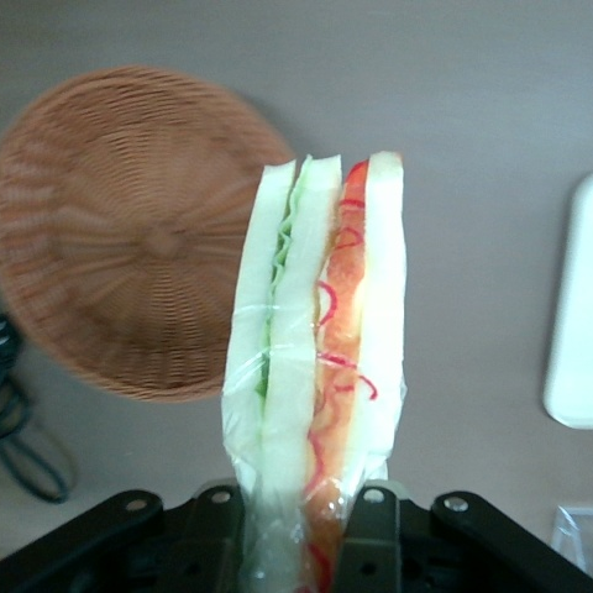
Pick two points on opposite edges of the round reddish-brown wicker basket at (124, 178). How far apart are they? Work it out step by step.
Physical size ≈ 28.2 cm
Opposite edges: (75, 372), (168, 72)
Apparent size = √((168 - 75)² + (372 - 72)²) = 314 px
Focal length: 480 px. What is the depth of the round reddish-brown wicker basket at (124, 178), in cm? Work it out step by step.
Distance from the camera = focal length × physical size / apparent size = 480 × 28.2 / 314 = 43.1 cm
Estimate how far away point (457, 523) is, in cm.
10.5
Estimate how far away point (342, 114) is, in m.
0.43
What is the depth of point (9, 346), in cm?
47.7
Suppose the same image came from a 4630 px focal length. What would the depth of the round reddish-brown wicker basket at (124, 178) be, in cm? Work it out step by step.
Distance from the camera = focal length × physical size / apparent size = 4630 × 28.2 / 314 = 415.8 cm
